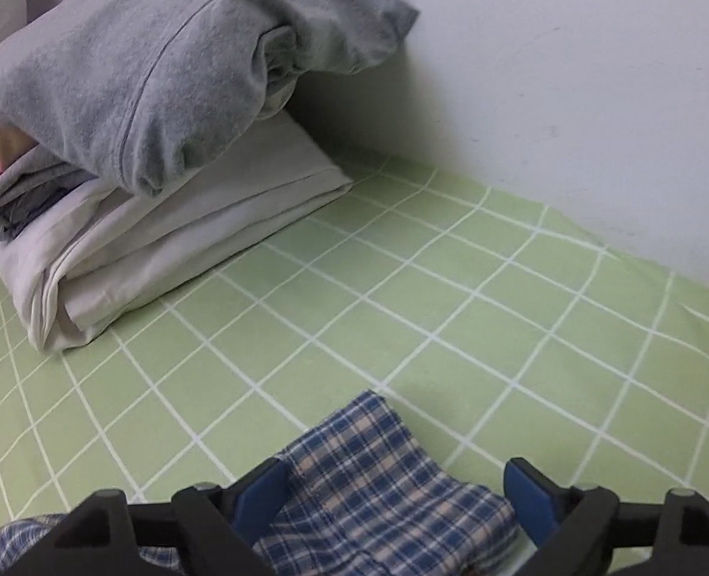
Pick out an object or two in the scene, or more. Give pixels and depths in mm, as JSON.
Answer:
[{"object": "white wall", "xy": [630, 59], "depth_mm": 176}]

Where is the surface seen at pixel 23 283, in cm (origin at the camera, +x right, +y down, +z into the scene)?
(-19.7, -1.1, 21.2)

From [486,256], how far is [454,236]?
2.7cm

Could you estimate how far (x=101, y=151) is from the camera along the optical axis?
176mm

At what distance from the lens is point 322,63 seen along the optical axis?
22.6 centimetres

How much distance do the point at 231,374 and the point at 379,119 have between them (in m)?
0.23

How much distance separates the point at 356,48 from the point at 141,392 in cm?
22.7

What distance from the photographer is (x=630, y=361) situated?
18.5 centimetres

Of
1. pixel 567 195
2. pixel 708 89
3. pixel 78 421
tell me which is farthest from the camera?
pixel 567 195

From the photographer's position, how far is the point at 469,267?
24.9 centimetres

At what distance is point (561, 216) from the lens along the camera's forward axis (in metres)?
0.27

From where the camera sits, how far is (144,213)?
0.25 meters

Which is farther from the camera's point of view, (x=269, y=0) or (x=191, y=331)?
(x=191, y=331)

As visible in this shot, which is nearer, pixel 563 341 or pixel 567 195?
pixel 563 341

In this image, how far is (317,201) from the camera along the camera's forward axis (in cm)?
31.5

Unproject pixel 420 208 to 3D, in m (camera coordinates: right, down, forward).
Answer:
(0.044, -0.055, 0.301)

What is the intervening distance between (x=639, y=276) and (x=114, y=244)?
1.021 feet

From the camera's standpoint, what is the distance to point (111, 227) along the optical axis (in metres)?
0.23
